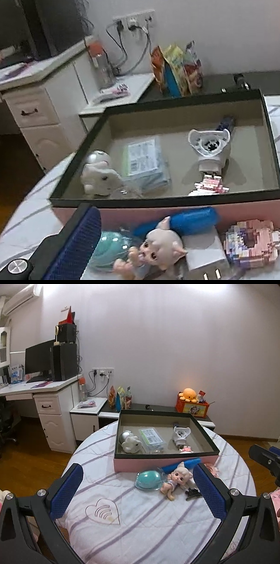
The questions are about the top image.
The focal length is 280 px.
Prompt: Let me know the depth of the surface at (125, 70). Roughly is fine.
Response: It's about 160 cm away.

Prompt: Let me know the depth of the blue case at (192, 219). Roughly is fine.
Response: It's about 27 cm away.

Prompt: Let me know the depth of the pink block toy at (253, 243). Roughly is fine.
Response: It's about 26 cm away.

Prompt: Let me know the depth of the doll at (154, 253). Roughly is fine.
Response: It's about 26 cm away.

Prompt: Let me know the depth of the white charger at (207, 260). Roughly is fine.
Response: It's about 25 cm away.

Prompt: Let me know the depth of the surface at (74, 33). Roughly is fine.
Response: It's about 142 cm away.

